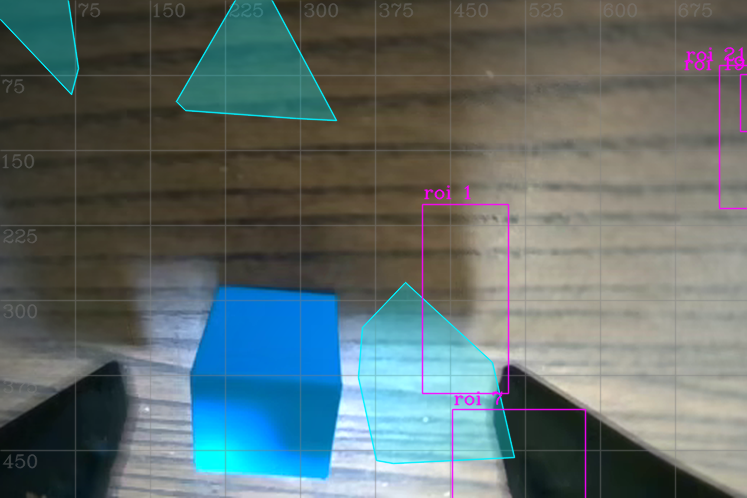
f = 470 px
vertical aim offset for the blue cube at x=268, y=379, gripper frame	up 1.5cm
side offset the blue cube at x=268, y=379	left 0.7cm
